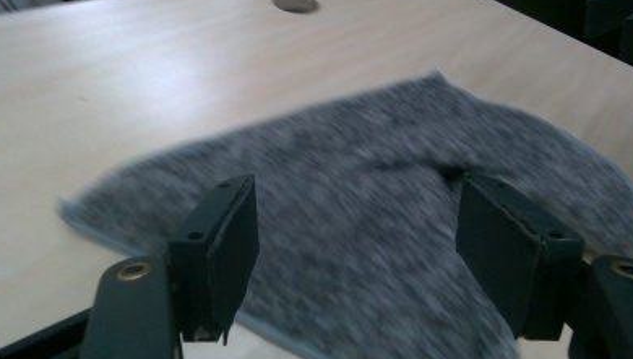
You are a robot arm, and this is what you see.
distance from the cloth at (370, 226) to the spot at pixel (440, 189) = 5.7 cm.
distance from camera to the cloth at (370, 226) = 19.6 cm.
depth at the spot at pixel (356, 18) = 35.8 cm.
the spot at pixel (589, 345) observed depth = 6.1 cm.
